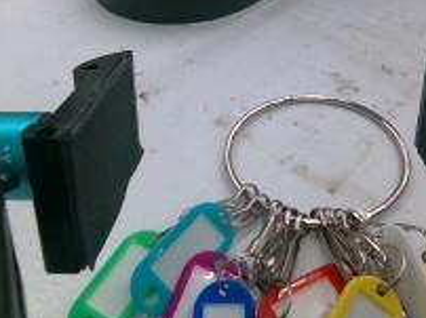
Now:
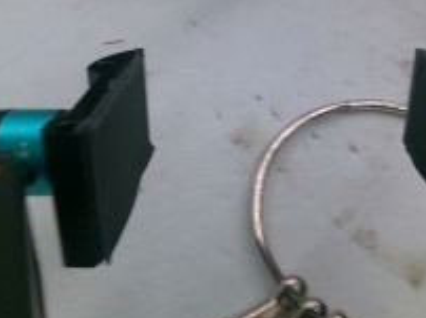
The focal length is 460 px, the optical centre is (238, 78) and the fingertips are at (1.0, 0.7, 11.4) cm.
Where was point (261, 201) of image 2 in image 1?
[231, 153]
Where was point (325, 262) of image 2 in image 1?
[273, 182]
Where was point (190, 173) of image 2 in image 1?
[186, 141]
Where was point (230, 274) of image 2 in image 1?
[210, 191]
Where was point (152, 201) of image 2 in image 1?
[161, 156]
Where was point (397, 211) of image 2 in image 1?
[322, 154]
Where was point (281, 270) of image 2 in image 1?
[242, 183]
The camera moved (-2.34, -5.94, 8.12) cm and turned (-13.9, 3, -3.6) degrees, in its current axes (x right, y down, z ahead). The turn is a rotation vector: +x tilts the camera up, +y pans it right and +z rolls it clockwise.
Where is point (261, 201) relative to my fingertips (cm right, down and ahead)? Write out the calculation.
Match in image 1: (231, 153)
Lens distortion: small
With the camera's turn undone = (231, 153) rotated by (13.9, -3, 3.6) degrees = (206, 39)
Disparity in y = 39 - 201 = -162 px
Pixels from centre = 39 - 78 = -39 px
Depth = (focal length * move down - pixels from centre * move ahead) / disparity = (460 * (-5.94) - (-39) * 8.12) / (-162) = (-2732.4 - (-316.68)) / (-162) = -2415.72 / (-162) = 14.9 cm
Right of the camera = (x - centre x) * depth / focal length = (261 - 238) * 14.9 / 460 = 0.7 cm
Down from the camera = (y - centre y) * depth / focal length = (201 - 78) * 14.9 / 460 = 4.0 cm
Offset = (right, down, depth) - fingertips = (0.7, 4.0, 14.9) - (1.0, 0.7, 11.4) = (-0.3, 3.3, 3.5) cm
Would the fingertips close on that exact spot? no
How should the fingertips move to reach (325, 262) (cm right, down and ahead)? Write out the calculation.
Match in image 1: (273, 182)
Lens distortion: small
With the camera's turn undone = (273, 182) rotated by (13.9, -3, 3.6) degrees = (245, 70)
Disparity in y = 70 - 262 = -192 px
Pixels from centre = 70 - 78 = -8 px
Depth = (focal length * move down - pixels from centre * move ahead) / disparity = (460 * (-5.94) - (-8) * 8.12) / (-192) = (-2732.4 - (-64.96)) / (-192) = -2667.44 / (-192) = 13.9 cm
Right of the camera = (x - centre x) * depth / focal length = (325 - 238) * 13.9 / 460 = 2.6 cm
Down from the camera = (y - centre y) * depth / focal length = (262 - 78) * 13.9 / 460 = 5.6 cm
Offset = (right, down, depth) - fingertips = (2.6, 5.6, 13.9) - (1.0, 0.7, 11.4) = (1.6, 4.9, 2.5) cm
Would the fingertips close on that exact spot? no
